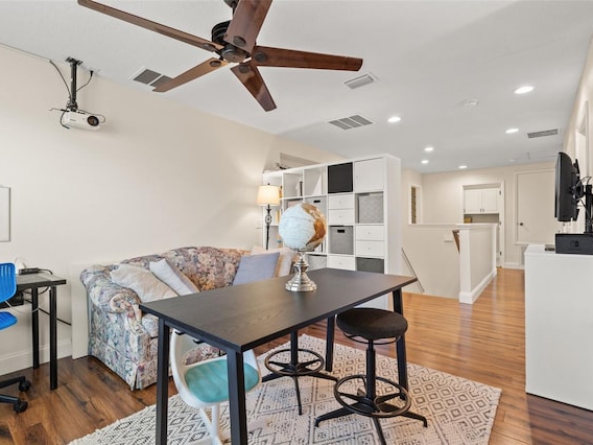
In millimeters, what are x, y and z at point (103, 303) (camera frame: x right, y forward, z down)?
(-1412, 2222, 593)

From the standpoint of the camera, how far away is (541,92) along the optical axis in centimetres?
348

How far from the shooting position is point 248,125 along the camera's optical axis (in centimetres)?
445

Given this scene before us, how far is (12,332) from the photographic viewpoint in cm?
243

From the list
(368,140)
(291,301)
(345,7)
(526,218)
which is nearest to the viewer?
(291,301)

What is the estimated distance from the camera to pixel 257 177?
15.1 feet

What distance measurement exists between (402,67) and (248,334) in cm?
281

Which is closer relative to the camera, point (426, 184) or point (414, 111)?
point (414, 111)

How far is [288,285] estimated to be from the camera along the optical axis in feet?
5.67

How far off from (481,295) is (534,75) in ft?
10.9

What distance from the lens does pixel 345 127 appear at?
4646 millimetres

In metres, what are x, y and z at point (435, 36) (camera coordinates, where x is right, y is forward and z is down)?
(1.06, 2.39, -1.42)

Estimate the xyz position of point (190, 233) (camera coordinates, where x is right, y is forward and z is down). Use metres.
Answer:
(-1.30, 3.74, 0.13)

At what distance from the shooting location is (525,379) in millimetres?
2272

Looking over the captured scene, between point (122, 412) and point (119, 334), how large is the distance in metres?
0.57

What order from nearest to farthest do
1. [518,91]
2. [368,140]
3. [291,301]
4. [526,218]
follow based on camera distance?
[291,301]
[518,91]
[368,140]
[526,218]

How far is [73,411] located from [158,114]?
9.31 ft

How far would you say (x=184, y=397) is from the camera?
1.31 m

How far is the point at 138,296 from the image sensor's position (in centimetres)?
235

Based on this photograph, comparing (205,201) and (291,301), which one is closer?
(291,301)

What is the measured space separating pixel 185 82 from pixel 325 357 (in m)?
2.34

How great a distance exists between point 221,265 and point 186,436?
1958 millimetres

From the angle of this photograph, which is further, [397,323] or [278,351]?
[278,351]
